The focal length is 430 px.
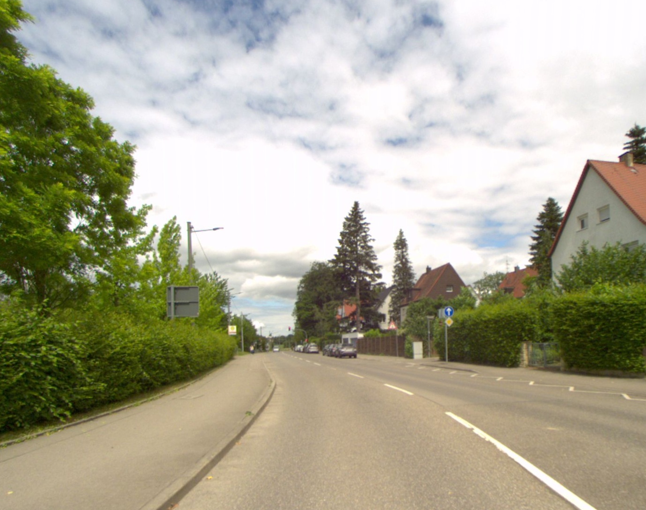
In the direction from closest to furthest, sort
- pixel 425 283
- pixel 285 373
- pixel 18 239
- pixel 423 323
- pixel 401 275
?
pixel 18 239 → pixel 285 373 → pixel 423 323 → pixel 425 283 → pixel 401 275

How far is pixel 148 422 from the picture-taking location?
8.62m

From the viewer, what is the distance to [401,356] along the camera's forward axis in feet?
117

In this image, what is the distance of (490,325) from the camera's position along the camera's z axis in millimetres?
21013

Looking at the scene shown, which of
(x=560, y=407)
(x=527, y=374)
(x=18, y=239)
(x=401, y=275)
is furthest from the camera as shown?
(x=401, y=275)

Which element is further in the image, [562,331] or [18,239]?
[562,331]

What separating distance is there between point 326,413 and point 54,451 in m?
5.17

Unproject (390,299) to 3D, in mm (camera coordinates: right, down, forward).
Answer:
(12980, 8244, 77777)

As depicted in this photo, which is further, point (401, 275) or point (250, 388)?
point (401, 275)

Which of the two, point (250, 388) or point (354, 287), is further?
point (354, 287)

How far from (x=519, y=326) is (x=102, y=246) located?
17271 mm

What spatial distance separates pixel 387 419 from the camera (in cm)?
836

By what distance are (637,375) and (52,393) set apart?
1608cm

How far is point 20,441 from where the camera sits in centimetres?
698

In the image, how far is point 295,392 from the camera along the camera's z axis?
13.6m

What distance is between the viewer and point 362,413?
910 cm

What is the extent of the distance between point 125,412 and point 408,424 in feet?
21.0

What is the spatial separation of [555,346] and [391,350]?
21.0 meters

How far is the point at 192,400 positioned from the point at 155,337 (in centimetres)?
275

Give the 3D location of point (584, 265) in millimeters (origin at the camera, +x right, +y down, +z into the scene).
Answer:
(14306, 471, 22102)

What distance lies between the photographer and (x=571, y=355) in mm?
15408

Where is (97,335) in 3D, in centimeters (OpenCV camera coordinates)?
(-498, 187, 1003)

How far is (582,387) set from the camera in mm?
12776
